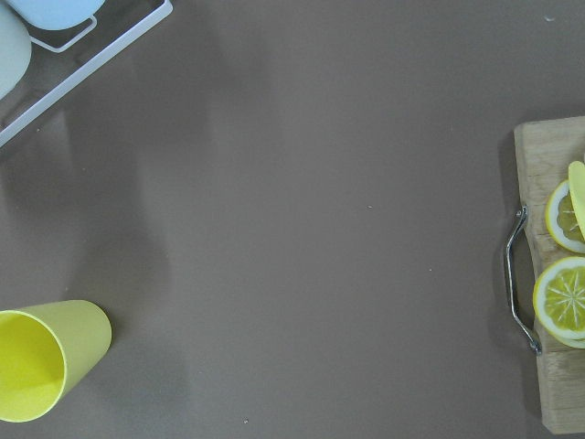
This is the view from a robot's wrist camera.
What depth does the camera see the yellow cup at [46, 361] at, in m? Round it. The yellow cup at [46, 361] sits about 0.34 m away.
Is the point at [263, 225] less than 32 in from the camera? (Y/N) Y
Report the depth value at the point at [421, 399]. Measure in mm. I'd say 343 mm.
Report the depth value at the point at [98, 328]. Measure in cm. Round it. 34 cm.
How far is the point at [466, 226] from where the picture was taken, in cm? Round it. It's about 34 cm away.
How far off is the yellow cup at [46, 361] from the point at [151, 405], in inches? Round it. Approximately 4 in.
